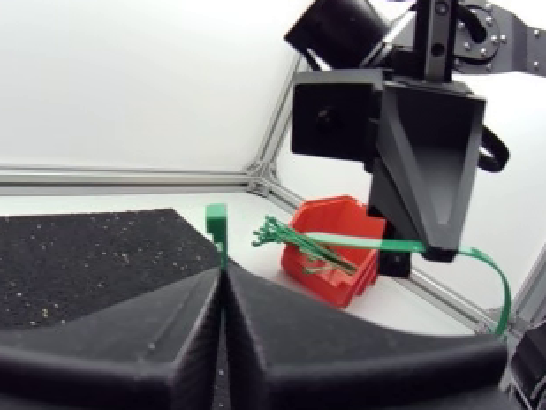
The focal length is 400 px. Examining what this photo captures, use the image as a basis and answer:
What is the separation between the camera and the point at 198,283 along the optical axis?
90mm

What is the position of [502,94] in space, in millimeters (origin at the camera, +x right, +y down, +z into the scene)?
(483, -213, 711)

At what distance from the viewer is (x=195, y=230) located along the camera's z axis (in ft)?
2.171

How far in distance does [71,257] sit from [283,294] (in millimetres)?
445

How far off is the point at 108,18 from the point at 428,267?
2.599 feet

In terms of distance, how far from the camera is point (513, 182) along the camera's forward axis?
2.346ft

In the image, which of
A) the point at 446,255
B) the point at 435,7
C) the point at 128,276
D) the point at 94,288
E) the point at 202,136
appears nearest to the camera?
the point at 446,255

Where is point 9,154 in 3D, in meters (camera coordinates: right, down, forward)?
(-0.416, -0.074, 0.534)

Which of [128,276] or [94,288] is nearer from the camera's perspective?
[94,288]

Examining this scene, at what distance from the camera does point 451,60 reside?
0.168 m

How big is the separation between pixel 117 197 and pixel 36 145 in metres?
0.176

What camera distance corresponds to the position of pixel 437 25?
0.156 meters

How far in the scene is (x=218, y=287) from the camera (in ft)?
0.301

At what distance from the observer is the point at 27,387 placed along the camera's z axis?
36 millimetres

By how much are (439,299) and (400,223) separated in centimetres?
72.4

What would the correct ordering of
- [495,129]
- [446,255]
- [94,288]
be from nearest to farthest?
[446,255], [94,288], [495,129]

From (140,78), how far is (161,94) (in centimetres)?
6.1

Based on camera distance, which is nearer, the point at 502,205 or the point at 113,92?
the point at 113,92

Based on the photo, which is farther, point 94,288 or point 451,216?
point 94,288

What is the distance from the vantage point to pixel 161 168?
2.632ft

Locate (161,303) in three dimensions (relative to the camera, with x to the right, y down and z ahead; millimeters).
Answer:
(-20, 19, 71)

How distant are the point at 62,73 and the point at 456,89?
22.81 inches

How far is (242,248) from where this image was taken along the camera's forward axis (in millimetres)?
696
